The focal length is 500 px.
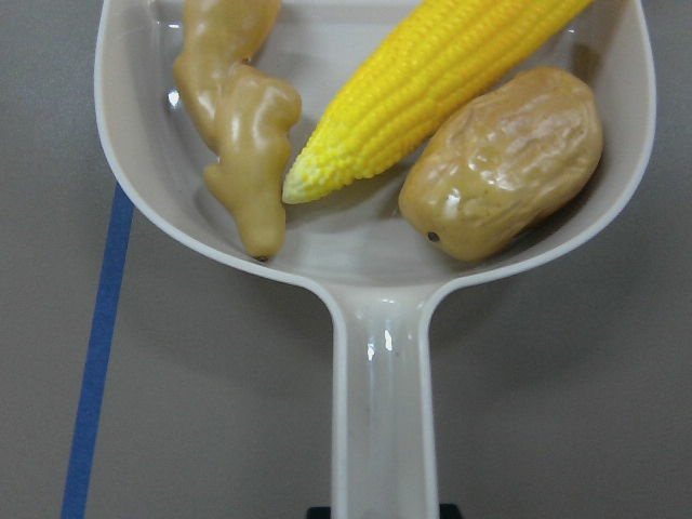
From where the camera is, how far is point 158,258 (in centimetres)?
22.7

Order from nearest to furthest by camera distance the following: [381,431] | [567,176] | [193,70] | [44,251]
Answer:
[381,431] → [567,176] → [193,70] → [44,251]

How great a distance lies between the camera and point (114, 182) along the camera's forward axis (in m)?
0.233

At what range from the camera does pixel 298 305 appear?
0.223m

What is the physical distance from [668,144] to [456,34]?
12.2 cm

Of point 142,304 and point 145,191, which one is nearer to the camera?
point 145,191

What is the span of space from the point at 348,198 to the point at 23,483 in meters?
0.185

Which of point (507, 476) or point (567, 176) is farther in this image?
point (507, 476)

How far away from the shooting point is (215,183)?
0.678 ft

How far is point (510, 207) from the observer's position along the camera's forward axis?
18.3cm

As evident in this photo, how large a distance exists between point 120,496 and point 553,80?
0.795 feet

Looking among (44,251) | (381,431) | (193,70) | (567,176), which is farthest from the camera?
(44,251)

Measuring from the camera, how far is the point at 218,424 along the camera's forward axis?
216mm

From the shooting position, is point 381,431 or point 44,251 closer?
point 381,431

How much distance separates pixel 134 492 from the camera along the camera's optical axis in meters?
0.212

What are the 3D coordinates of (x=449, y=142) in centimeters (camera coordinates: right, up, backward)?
(3.9, 4.5, -18.9)

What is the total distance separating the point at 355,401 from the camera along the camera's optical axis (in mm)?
151

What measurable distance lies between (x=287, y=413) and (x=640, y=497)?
15.4 centimetres

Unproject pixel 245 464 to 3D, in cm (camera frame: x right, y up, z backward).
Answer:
(-4.3, -8.6, -21.3)

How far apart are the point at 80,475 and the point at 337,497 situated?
134 millimetres

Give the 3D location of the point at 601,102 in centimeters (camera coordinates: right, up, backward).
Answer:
(10.8, 6.8, -21.2)

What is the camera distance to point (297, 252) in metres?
0.218

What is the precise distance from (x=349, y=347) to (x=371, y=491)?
4.2 cm
